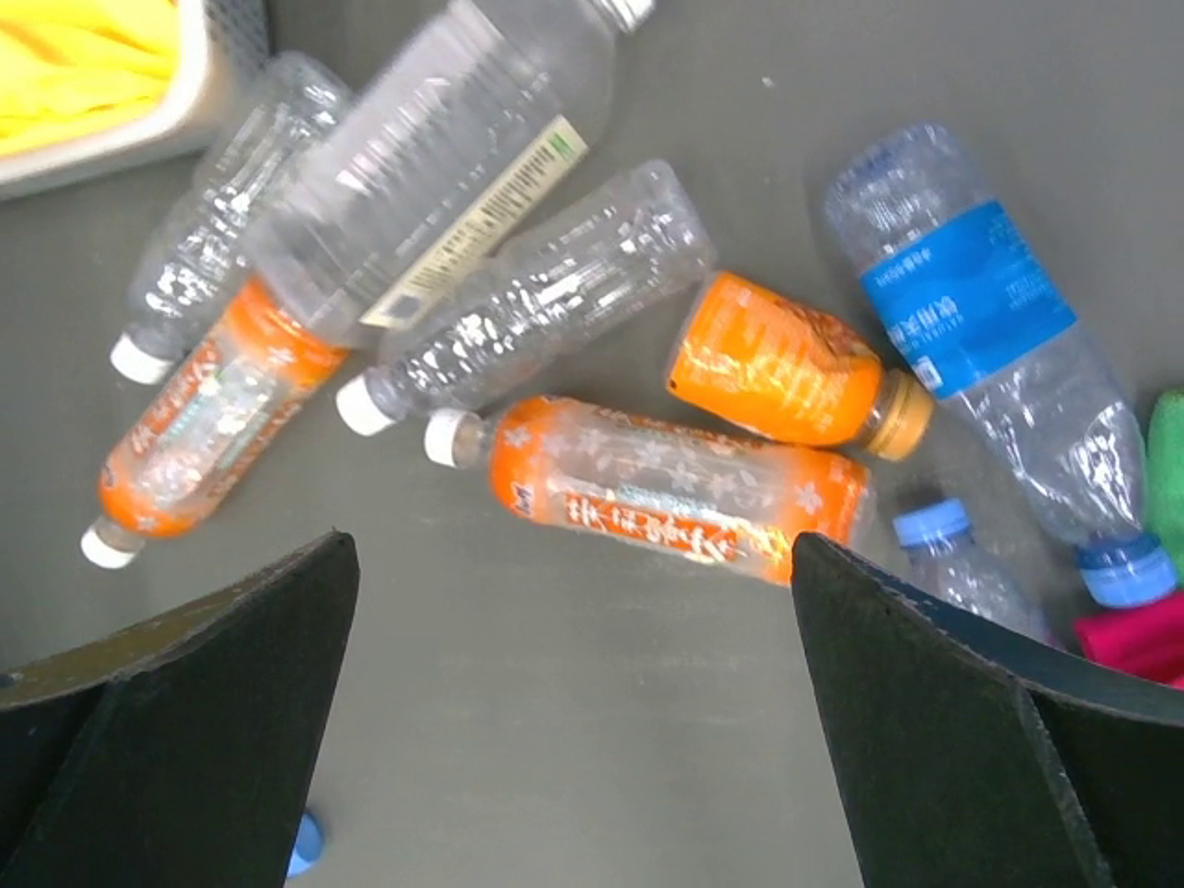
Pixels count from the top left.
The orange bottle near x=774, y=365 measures 6.6 centimeters across.
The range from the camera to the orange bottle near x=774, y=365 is 31.3 centimeters.
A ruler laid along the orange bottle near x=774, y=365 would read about 11.6 centimeters.
